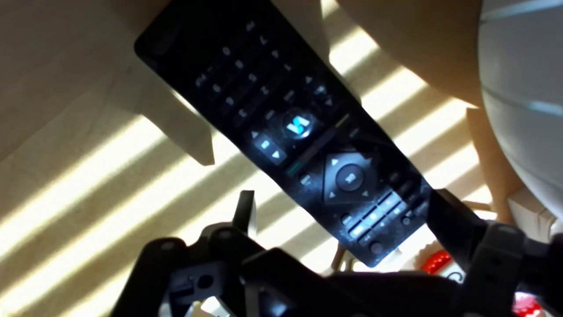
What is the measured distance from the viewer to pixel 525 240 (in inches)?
4.42

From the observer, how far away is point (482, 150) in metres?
0.196

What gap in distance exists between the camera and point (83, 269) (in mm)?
182

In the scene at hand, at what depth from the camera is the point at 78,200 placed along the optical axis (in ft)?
0.559

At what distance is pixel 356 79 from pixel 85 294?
0.196 metres

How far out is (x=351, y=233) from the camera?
17.7 cm

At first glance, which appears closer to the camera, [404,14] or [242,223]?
[242,223]

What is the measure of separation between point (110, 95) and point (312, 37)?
0.340 ft

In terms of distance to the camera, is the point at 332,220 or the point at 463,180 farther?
the point at 463,180

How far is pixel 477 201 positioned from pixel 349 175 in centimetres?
9.9

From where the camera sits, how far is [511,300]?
0.076 metres

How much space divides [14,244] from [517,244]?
0.758ft

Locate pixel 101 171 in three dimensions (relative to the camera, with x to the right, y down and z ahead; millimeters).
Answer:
(-94, 6, 167)

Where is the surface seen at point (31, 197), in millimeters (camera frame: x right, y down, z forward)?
(-130, 19, 166)

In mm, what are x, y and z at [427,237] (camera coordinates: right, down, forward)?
(93, 49, 208)

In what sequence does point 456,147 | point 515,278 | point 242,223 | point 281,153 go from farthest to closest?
1. point 456,147
2. point 281,153
3. point 242,223
4. point 515,278

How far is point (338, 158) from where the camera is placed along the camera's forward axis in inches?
6.49

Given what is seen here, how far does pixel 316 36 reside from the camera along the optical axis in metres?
0.163

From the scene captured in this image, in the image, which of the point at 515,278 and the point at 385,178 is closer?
the point at 515,278

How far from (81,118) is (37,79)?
0.025 m

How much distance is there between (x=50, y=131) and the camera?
0.158 m

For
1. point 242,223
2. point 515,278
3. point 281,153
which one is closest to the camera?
point 515,278

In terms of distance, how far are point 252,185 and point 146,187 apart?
57mm
